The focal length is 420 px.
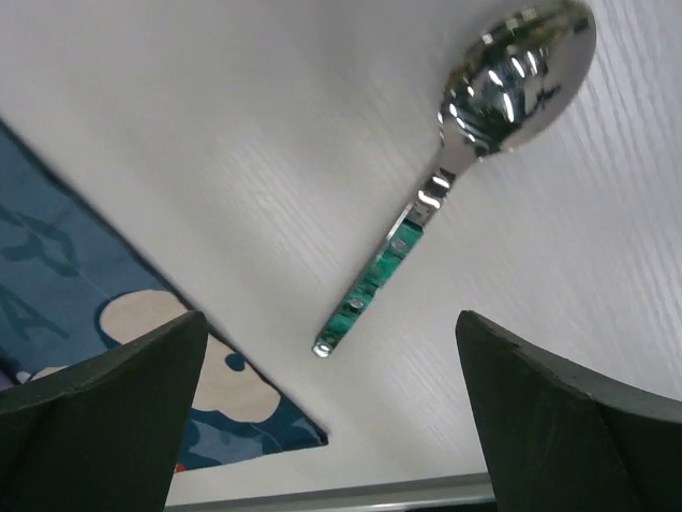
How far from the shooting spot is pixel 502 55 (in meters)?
0.138

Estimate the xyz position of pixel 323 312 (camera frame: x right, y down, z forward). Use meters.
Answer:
(-0.010, 0.034, 0.249)

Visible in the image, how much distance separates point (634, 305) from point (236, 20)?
219 millimetres

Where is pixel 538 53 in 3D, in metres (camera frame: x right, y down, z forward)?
(0.063, -0.065, 0.134)

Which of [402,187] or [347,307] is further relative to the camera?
[347,307]

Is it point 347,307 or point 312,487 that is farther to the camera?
point 312,487

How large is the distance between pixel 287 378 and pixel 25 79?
226 mm

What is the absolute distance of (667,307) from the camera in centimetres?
19.6

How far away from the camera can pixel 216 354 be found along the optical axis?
289 millimetres

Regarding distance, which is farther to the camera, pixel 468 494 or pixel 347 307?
pixel 468 494

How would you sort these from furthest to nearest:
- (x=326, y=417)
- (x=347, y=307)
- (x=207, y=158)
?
(x=326, y=417), (x=347, y=307), (x=207, y=158)

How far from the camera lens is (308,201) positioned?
0.679 feet

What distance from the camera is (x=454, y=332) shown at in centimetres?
23.5

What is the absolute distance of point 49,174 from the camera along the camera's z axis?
0.234m

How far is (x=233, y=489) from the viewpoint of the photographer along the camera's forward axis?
0.423m

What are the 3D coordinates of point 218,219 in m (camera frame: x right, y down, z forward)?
(-0.066, -0.020, 0.226)

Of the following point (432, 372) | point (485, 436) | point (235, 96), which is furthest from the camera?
point (432, 372)

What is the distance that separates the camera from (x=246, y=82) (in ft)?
0.590

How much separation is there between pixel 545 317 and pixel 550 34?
13.8cm

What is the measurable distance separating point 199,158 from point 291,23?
79 mm

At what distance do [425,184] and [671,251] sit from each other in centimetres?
11.1

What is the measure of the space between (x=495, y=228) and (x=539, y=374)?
114 millimetres

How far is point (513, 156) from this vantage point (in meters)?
0.173
